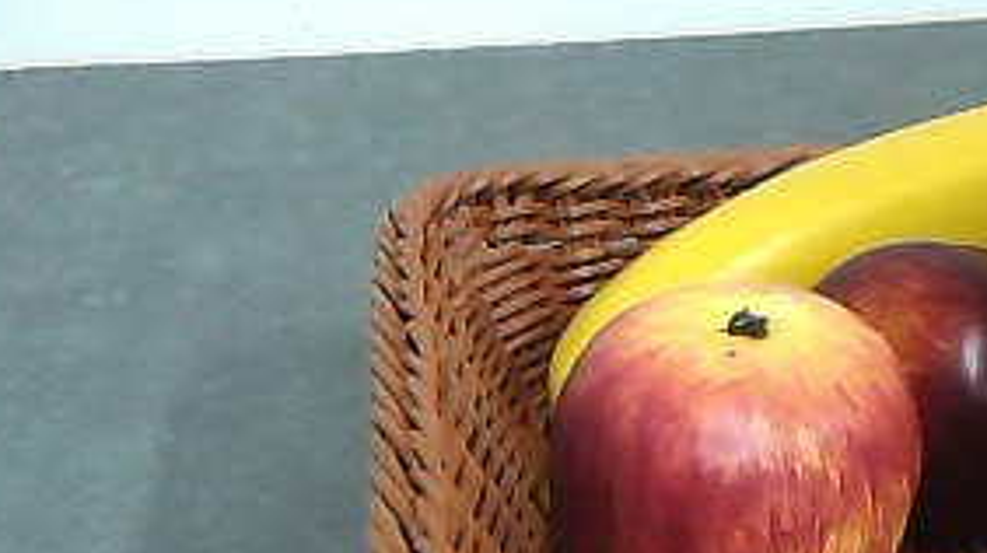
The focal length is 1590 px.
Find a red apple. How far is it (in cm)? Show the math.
Pixel: (740, 435)
Edges: (551, 479), (915, 479)
Apparent size = 915 − 551 = 364 px
Actual size ≈ 6.7 cm
Depth = focal length × actual size / apparent size = 1590 × 6.7 / 364 = 29.3 cm
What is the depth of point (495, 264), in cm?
39.5
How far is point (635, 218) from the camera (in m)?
0.404
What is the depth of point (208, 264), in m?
0.514
